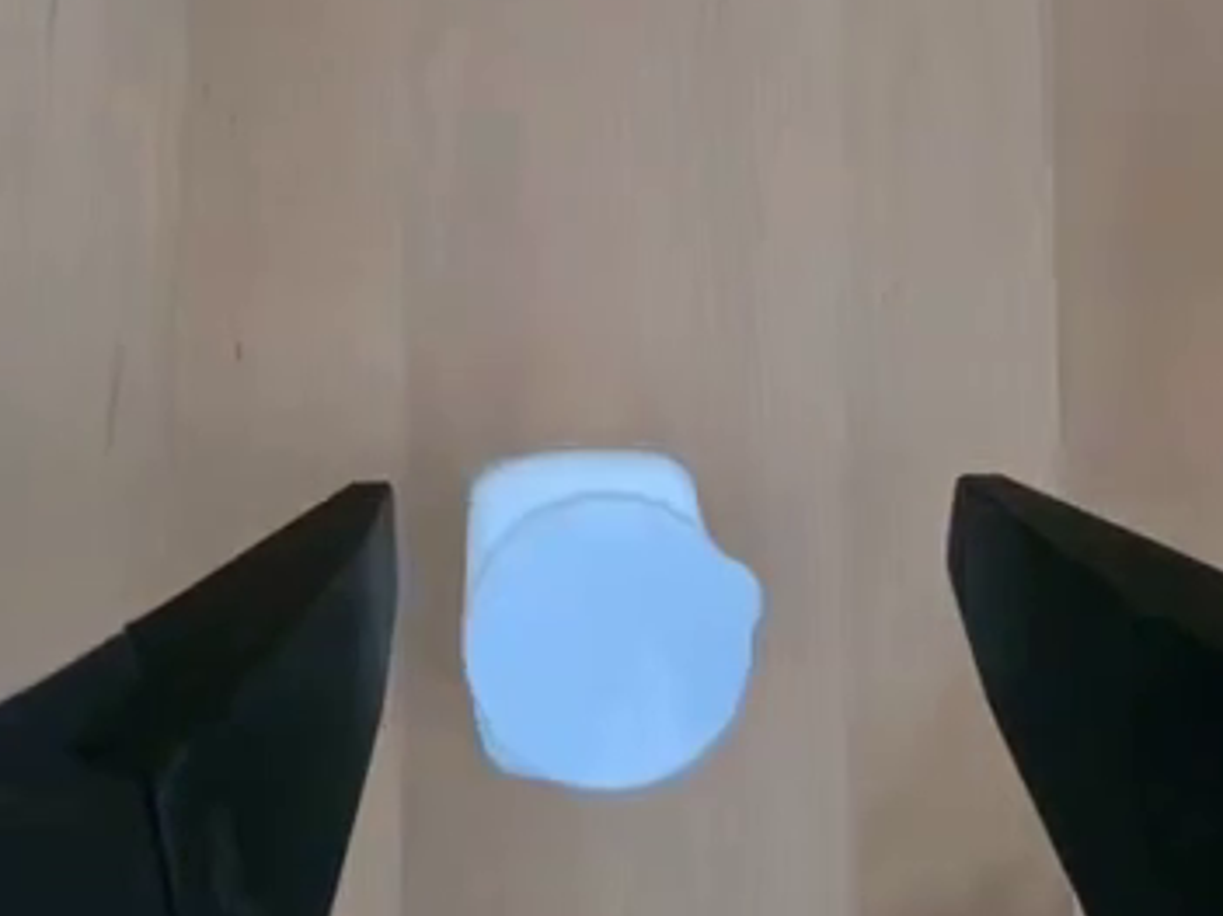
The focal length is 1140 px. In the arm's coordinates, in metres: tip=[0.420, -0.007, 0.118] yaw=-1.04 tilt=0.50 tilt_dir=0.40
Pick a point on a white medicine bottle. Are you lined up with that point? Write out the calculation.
White medicine bottle: at (608, 614)
Where the gripper would land: (635, 528)
Error right in the picture ≈ -0.003 m
Error up in the picture ≈ -0.012 m
Picture right, in the arm's axes = (cos(yaw), sin(yaw)) = (cos(-1.04), sin(-1.04)) = (0.506, -0.862)
Picture up, in the arm's axes = (-sin(yaw), cos(yaw)) = (0.862, 0.506)
Move = error right × picture right + error up × picture up = -0.003 × (0.506, -0.862) + (-0.012) × (0.862, 0.506) = (-0.012, -0.003) m
Goal = tip + move = (0.420, -0.007) + (-0.012, -0.003) = (0.408, -0.010) m
Distance to move = √((-0.012)² + (-0.003)²) = 0.012 m
Lined up (within 0.02 m)? 0.012 < 0.02, so yes
